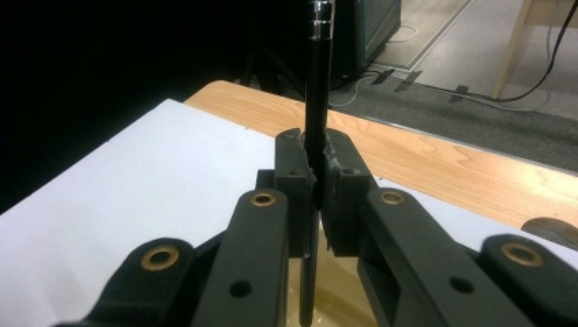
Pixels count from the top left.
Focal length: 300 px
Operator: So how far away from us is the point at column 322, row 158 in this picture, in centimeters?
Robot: 10.0 cm.
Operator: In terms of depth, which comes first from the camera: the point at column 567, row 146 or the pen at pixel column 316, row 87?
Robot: The pen at pixel column 316, row 87.
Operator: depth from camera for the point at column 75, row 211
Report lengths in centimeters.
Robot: 37.3 cm.
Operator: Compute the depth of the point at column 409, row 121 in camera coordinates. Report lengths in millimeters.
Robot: 1403 mm.
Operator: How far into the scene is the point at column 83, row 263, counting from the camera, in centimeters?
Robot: 31.5 cm.
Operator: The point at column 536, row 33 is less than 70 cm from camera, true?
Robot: No.
